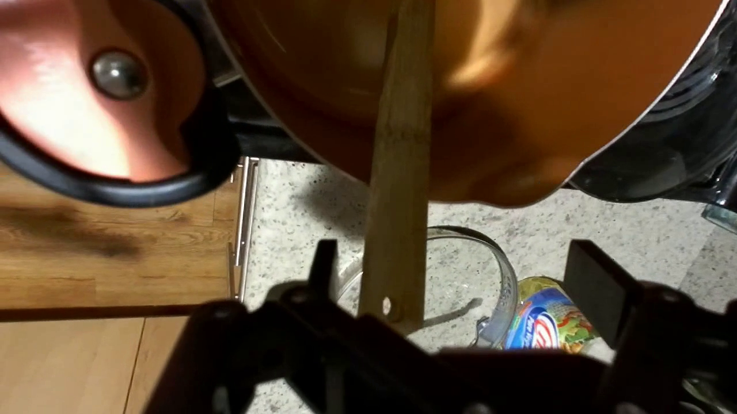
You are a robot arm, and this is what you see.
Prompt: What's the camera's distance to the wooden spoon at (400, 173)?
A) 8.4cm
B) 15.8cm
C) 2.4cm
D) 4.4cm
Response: B)

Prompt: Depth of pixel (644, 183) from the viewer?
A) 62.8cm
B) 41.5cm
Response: B)

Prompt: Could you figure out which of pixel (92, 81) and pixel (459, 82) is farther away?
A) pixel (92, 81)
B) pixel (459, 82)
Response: B)

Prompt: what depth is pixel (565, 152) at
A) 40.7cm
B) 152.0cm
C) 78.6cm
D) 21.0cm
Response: D)

